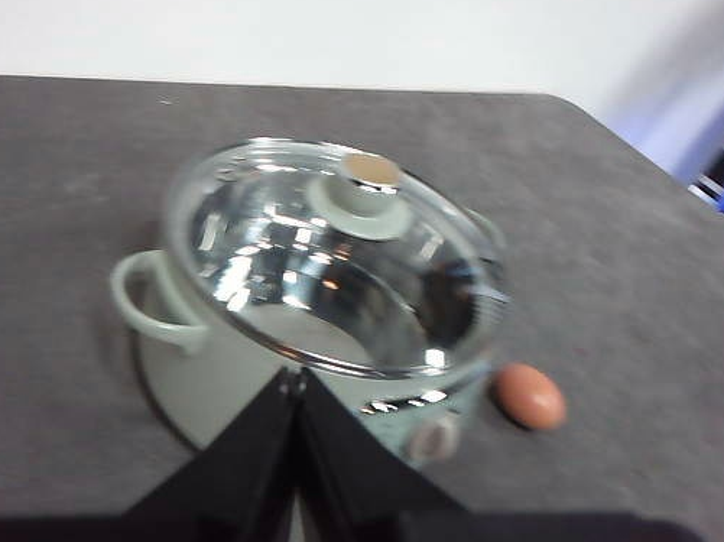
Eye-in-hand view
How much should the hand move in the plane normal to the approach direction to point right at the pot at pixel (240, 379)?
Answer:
2.9 cm to the left, then 11.8 cm down
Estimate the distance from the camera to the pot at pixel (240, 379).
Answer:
36.2 cm
